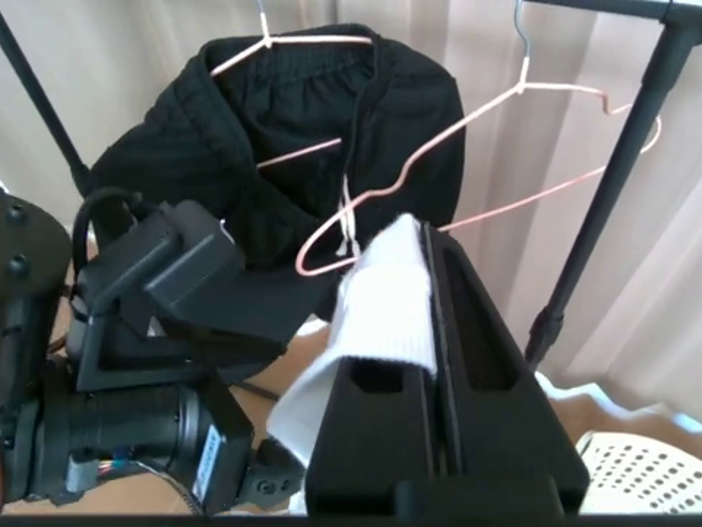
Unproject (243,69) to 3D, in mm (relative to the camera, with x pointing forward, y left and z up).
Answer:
(478, 106, 192)

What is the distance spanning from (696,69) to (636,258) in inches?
14.91

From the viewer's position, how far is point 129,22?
95.5 cm

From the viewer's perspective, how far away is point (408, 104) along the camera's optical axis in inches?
21.51

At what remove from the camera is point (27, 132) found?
1.352 meters

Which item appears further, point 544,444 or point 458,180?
point 458,180

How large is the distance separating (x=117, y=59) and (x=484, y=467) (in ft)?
3.898

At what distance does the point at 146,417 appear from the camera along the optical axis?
8.97 inches

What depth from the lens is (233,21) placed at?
33.86 inches

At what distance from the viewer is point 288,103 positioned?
530mm

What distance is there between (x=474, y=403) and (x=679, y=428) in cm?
149.7

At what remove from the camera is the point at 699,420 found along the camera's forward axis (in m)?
1.207

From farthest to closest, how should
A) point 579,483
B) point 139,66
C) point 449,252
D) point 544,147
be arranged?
point 139,66 > point 544,147 > point 449,252 > point 579,483

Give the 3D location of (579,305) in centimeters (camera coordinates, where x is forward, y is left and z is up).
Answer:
(105.1, -51.8, -9.5)

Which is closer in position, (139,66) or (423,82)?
(423,82)

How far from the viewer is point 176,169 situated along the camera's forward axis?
47.9cm

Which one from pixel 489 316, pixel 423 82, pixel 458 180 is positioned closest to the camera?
pixel 489 316

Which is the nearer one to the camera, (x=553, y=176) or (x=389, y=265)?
(x=389, y=265)

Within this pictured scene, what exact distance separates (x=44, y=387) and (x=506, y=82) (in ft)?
2.580

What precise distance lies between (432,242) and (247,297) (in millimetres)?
533

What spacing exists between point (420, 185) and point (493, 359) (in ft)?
1.838

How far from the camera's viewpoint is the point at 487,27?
726 mm

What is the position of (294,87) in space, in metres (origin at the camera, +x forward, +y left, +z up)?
(0.521, 0.061, 0.191)
